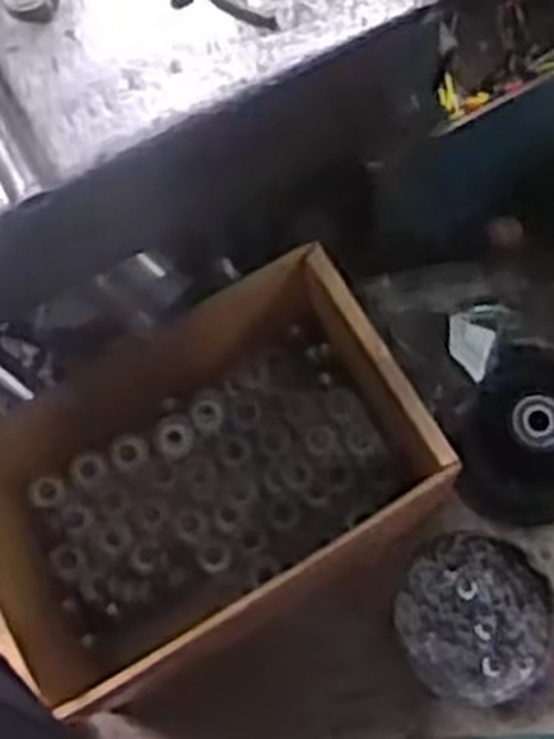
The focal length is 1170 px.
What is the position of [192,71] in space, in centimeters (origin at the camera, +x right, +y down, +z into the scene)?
(-4.2, -14.9, 58.0)

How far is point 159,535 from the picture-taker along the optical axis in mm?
949

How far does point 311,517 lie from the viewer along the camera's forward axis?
0.935m

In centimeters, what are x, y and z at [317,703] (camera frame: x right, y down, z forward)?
(3.1, 25.2, 91.5)

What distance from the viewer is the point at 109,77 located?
1.905 feet

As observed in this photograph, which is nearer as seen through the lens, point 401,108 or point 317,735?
point 401,108

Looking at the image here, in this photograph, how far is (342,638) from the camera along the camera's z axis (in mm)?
928

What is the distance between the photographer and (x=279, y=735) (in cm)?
92.3

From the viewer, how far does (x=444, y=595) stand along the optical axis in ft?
3.109

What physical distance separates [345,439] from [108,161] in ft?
1.402

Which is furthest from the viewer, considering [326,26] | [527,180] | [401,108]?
[527,180]

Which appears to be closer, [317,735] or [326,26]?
[326,26]

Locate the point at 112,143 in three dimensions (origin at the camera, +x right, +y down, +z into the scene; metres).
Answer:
(-0.081, -0.111, 0.571)

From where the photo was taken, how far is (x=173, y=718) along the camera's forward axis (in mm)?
945

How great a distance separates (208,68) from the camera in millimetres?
580

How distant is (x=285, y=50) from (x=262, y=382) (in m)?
0.418

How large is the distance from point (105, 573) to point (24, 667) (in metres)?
0.185

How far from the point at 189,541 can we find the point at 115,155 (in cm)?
44.5

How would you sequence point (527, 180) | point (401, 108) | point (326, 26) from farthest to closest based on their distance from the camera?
point (527, 180), point (401, 108), point (326, 26)

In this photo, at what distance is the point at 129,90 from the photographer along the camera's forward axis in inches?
22.78

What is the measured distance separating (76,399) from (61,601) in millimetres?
158

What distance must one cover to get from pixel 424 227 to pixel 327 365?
5.59 inches
